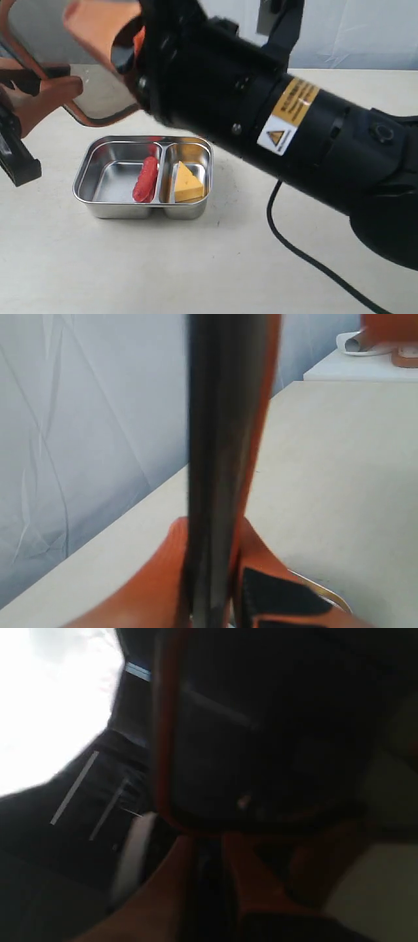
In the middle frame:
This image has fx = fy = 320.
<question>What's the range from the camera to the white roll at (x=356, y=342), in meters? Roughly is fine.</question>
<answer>1.06 meters</answer>
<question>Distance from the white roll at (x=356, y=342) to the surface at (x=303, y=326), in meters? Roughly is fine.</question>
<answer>0.19 meters</answer>
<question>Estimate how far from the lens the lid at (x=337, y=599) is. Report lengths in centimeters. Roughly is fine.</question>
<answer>35 centimeters</answer>
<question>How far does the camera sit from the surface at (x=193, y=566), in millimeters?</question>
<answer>82 millimeters</answer>
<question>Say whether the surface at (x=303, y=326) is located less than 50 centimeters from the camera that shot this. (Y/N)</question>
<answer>N</answer>
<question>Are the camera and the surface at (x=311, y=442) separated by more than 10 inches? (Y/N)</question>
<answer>Y</answer>
